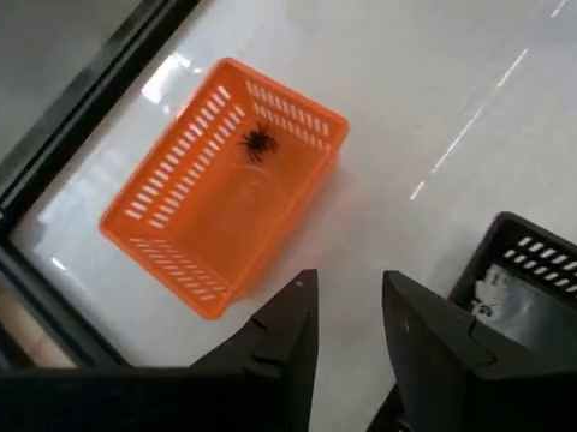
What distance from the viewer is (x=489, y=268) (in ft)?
0.81

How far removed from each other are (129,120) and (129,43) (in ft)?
0.23

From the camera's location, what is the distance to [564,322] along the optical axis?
0.23m

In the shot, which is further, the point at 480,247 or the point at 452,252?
the point at 452,252

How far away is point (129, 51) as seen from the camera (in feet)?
1.20

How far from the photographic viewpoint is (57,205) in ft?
1.20

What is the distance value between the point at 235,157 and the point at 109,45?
0.18m

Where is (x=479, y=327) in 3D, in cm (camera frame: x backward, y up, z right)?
(-6.9, -2.1, 3.5)

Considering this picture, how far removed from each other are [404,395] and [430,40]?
0.993 ft

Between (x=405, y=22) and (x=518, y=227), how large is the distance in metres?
0.20

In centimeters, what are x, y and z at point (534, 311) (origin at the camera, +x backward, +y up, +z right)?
(-23.9, -6.2, 15.9)

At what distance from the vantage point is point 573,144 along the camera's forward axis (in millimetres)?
260

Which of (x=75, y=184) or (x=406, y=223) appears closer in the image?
(x=406, y=223)

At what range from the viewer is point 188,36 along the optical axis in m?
0.38

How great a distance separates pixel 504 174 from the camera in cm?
26.8

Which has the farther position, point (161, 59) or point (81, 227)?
point (161, 59)

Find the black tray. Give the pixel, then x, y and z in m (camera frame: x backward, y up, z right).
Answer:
(565, 301), at (-0.235, -0.055, 0.177)

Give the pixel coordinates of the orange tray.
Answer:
(222,185)

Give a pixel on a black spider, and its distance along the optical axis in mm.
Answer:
(259, 143), 317 mm

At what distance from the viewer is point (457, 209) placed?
271 mm
